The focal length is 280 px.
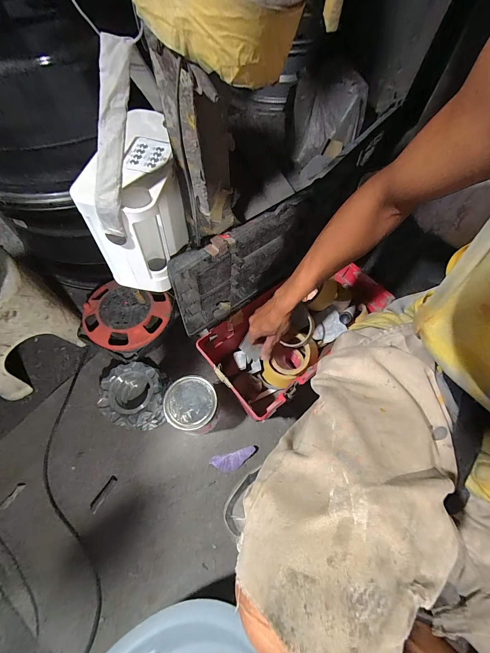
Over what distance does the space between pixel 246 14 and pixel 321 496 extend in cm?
33.2

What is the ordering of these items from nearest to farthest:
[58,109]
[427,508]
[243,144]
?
[427,508], [58,109], [243,144]

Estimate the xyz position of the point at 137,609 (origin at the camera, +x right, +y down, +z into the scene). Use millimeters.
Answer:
(-190, 500, 487)

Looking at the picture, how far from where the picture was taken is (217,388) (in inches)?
25.88

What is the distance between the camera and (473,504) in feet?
0.965

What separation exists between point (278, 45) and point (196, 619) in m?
0.640

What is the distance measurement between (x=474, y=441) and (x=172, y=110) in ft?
1.479

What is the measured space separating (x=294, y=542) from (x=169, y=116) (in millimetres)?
395

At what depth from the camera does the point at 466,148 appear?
0.218 meters

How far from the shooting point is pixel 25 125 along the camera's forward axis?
0.403 m

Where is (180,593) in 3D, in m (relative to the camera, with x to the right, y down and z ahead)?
(-0.116, 0.481, 0.496)

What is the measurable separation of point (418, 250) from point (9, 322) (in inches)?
30.87

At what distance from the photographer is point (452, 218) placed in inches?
17.54

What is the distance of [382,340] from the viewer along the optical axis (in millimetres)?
302

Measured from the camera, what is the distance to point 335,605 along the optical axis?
14.5 centimetres

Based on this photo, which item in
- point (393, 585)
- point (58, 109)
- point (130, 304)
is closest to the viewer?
point (393, 585)

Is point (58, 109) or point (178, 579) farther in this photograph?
point (178, 579)

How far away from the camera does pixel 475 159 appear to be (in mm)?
217

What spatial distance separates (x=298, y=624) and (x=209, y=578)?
0.489 metres

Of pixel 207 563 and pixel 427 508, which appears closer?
pixel 427 508

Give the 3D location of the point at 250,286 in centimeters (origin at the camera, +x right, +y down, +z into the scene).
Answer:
(1.3, -8.7, 59.9)

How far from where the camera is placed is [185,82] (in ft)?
0.835

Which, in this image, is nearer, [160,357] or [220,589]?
[220,589]
